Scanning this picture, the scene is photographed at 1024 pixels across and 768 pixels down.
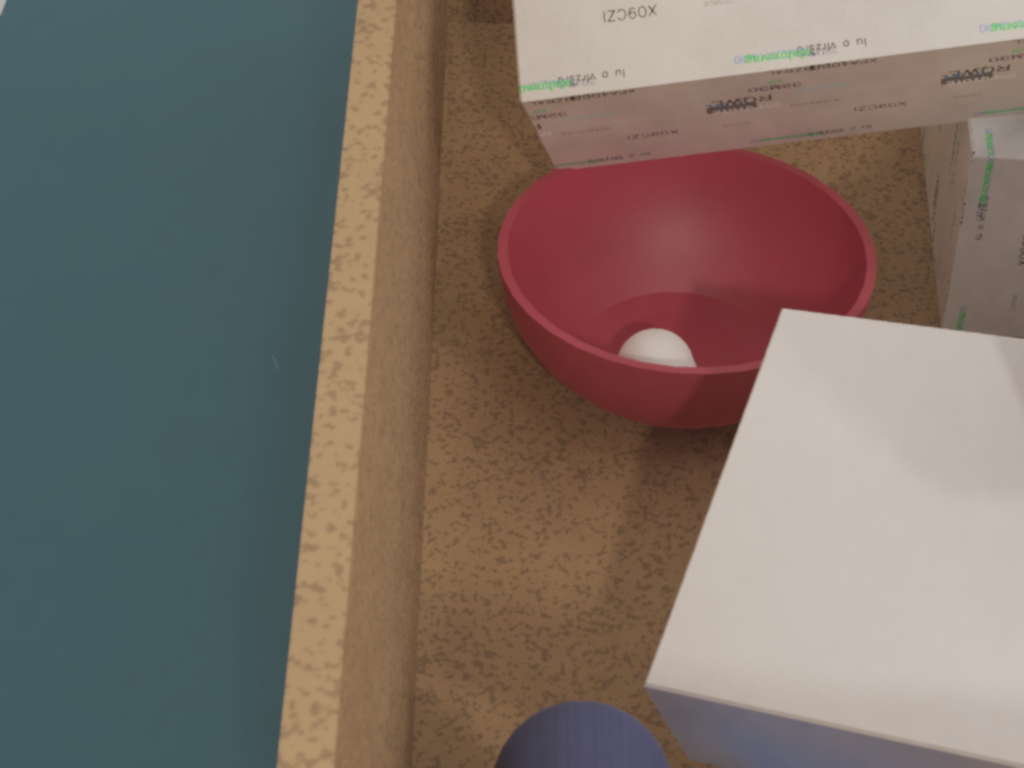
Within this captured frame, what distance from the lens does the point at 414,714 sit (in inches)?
23.84

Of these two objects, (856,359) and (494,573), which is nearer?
(856,359)

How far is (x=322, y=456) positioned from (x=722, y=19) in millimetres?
320

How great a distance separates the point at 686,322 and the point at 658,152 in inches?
2.29

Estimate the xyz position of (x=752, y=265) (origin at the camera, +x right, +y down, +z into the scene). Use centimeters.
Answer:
(8.0, -3.9, 73.3)

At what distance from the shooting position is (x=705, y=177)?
2.404 feet

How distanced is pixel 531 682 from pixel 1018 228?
8.71 inches

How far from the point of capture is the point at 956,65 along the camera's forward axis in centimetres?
65.0

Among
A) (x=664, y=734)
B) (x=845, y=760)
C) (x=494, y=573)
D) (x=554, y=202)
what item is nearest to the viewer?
(x=845, y=760)

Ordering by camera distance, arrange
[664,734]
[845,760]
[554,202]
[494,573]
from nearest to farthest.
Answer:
[845,760], [664,734], [494,573], [554,202]

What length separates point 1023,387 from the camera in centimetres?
53.7

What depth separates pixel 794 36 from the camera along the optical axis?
0.643m

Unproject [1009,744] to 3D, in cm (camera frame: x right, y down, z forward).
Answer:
(11.0, 8.0, 48.8)

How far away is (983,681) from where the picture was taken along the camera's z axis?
49.8 cm

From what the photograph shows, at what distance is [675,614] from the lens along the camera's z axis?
1.751 feet

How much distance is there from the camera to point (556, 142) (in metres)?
0.692

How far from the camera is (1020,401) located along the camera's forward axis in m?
0.535

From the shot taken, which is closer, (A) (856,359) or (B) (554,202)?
(A) (856,359)

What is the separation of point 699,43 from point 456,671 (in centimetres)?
19.6

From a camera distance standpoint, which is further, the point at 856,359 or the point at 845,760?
the point at 856,359

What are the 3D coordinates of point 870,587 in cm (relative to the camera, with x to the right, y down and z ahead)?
(8.5, 4.8, 52.1)

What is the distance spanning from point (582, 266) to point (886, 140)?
151 mm
